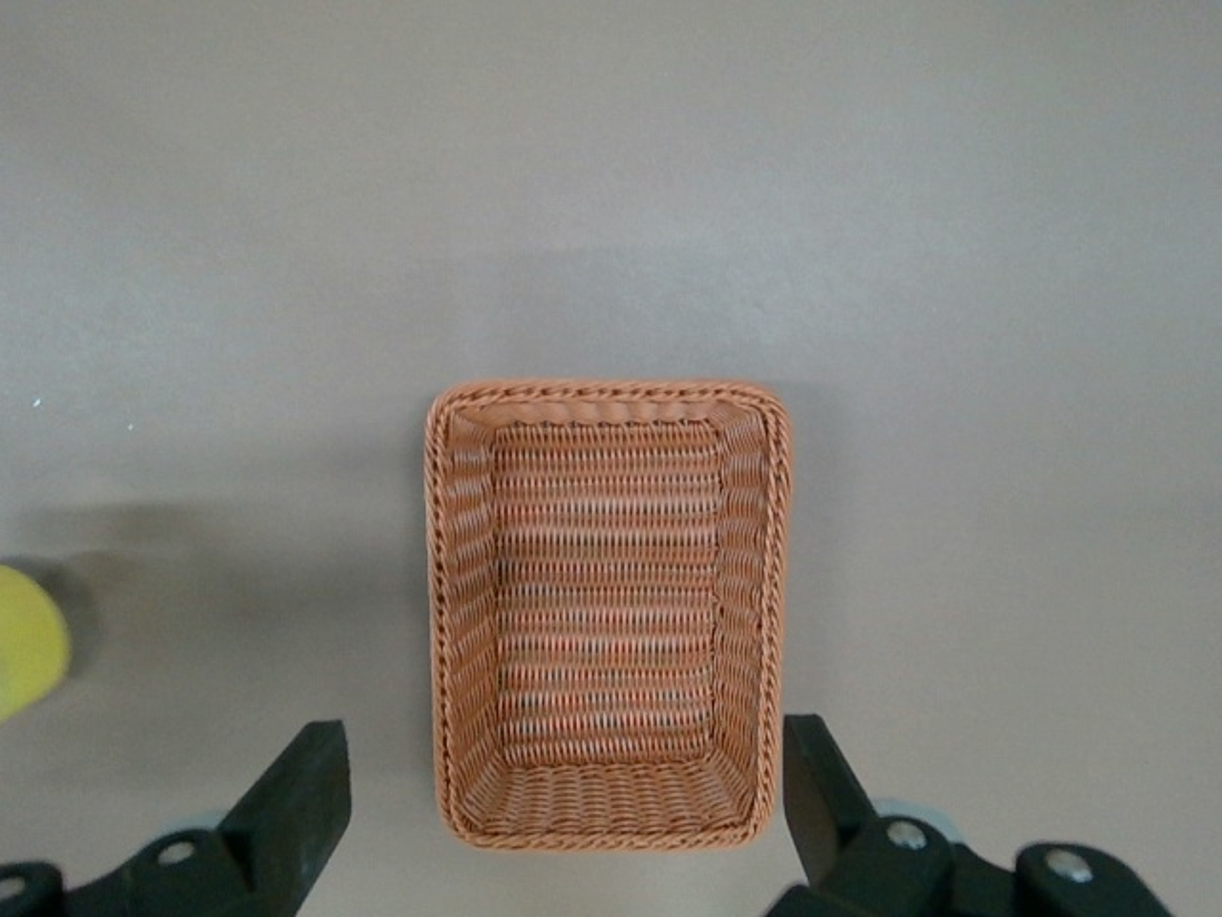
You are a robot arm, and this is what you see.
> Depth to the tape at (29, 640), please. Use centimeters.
It's about 51.9 cm away.
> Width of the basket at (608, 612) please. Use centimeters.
Around 24.5 cm, I'd say.
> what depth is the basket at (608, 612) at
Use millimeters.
About 569 mm from the camera.
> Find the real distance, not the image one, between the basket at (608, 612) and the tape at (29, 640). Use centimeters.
Approximately 41.3 cm.
